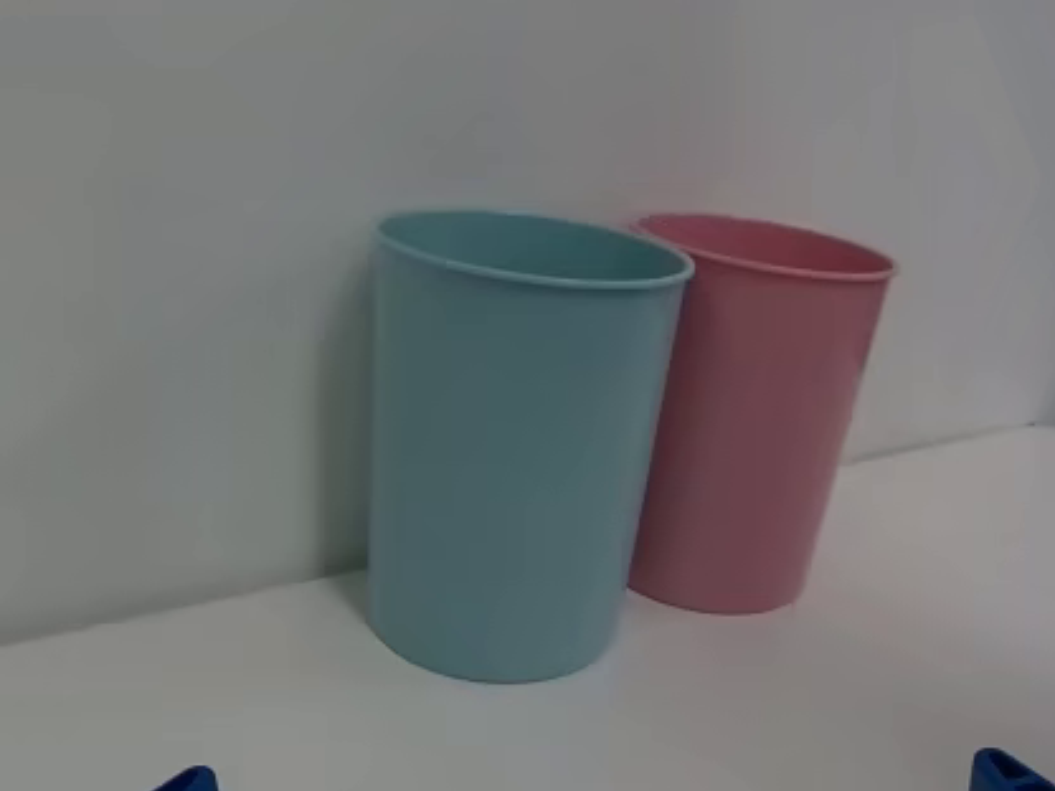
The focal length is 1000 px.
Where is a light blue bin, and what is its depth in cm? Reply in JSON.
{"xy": [513, 404], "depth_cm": 47.0}
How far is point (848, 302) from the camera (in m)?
0.56
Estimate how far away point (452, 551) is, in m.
0.51
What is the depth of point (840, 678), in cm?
59.1
